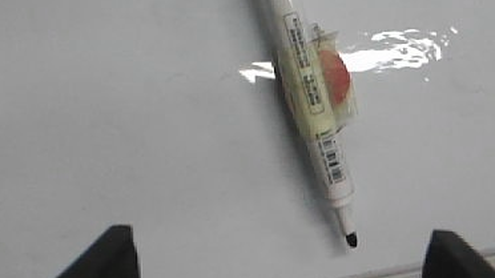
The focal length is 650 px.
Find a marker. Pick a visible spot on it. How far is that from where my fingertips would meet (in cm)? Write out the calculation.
Where the fingertips would meet: pixel (280, 274), depth ≈ 11.6 cm
Marker: pixel (298, 68), depth ≈ 26.9 cm
Ahead = object depth − fingertip depth = 26.9 − 11.6 = 15.3 cm
Right of the fingertips ≈ 0.7 cm
Down from the fingertips ≈ -4.1 cm
Total distance = √(ahead² + right² + down²) = √(15.3² + 0.7² + (-4.1)²) = 15.9 cm
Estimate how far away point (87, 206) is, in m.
0.289
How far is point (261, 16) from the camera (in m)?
0.290
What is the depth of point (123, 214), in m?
0.292
